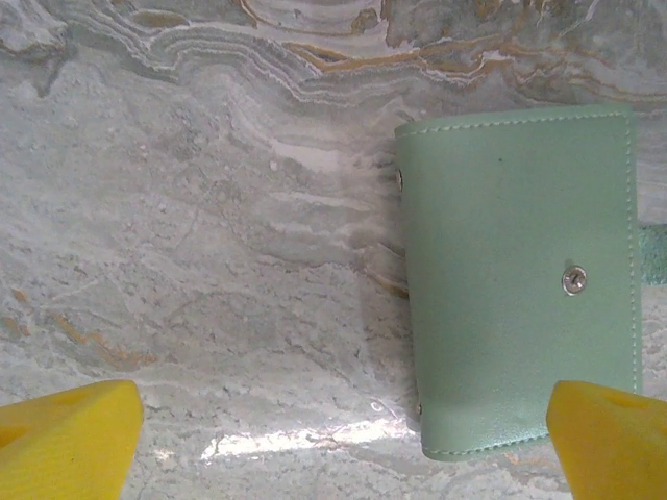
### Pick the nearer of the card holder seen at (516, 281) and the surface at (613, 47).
the card holder seen at (516, 281)

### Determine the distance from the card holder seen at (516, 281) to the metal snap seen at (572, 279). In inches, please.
0.8 inches

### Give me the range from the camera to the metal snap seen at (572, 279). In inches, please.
4.9 inches

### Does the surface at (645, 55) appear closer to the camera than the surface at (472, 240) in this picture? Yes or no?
no

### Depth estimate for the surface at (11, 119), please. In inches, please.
4.9 inches

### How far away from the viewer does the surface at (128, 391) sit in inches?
3.5 inches

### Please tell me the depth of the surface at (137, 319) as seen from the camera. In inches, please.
5.1 inches

